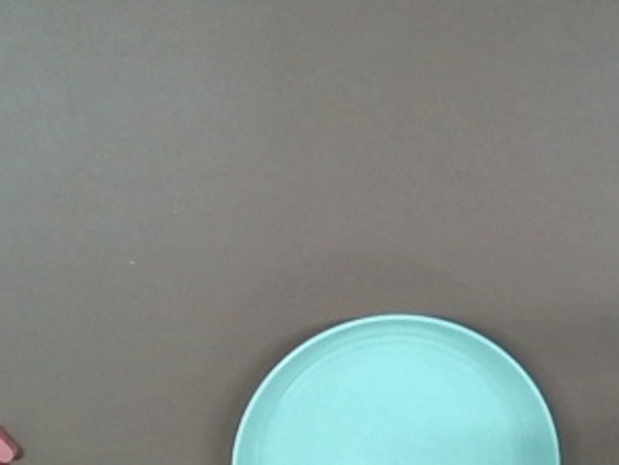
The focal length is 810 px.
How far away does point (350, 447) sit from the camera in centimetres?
49.2

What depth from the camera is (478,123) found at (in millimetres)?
480

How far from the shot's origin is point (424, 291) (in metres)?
0.487

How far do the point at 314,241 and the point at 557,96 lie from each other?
0.169 meters

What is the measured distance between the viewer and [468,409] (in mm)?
485

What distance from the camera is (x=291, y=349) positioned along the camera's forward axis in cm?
49.3

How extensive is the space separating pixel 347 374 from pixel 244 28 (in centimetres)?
21.1

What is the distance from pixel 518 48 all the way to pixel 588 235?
0.119 metres

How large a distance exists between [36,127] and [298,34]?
0.160m

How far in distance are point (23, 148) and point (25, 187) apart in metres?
0.022

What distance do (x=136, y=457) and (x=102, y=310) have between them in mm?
94

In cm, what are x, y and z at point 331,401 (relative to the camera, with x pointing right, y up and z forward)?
(1.4, -10.4, 49.0)

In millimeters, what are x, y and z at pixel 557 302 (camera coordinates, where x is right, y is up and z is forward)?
(153, -42, 483)

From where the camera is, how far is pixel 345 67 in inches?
18.99

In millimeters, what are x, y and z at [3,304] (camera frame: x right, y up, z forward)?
(-181, -44, 501)

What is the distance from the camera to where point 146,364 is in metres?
0.499

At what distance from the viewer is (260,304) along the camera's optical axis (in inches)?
19.39

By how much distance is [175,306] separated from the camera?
19.51 inches
